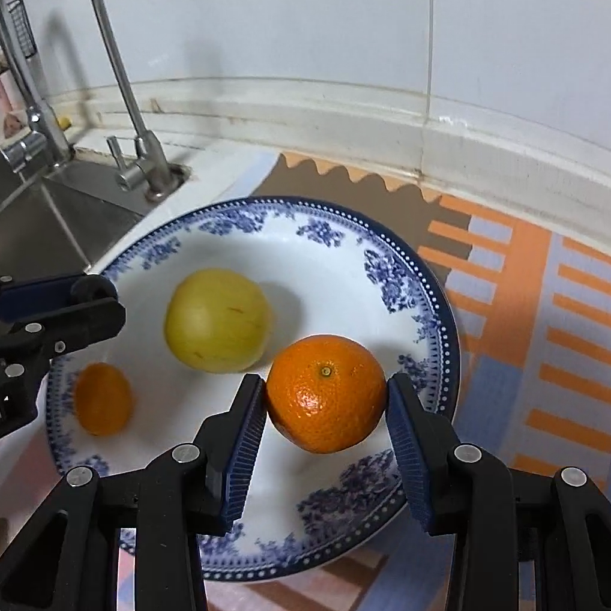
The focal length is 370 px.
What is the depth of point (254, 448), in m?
0.094
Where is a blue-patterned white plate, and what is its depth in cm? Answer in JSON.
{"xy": [398, 285], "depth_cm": 18.6}
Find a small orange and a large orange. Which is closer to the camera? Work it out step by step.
Small orange: pixel (103, 399), depth ≈ 14.0 cm
Large orange: pixel (326, 393), depth ≈ 10.0 cm
Comparison: 10.0 < 14.0
Closer to the camera: large orange
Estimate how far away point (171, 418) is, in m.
0.155
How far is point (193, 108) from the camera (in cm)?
33.4
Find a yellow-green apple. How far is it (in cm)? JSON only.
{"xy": [218, 320], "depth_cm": 14.3}
